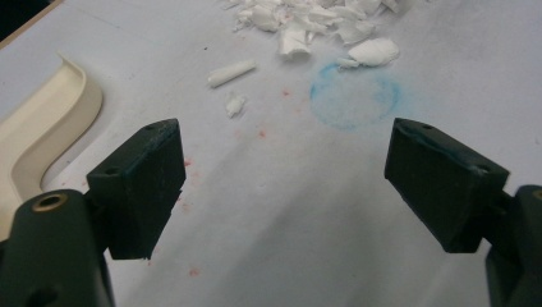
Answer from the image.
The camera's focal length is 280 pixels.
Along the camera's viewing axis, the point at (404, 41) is sixteen centimetres out.
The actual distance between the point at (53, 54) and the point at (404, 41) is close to thirty-two centimetres.
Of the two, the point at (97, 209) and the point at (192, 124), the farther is the point at (192, 124).
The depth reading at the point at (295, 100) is sixteen centimetres.
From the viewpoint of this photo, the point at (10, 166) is seventeen centimetres away.
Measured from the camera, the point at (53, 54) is twenty-eight centimetres away.
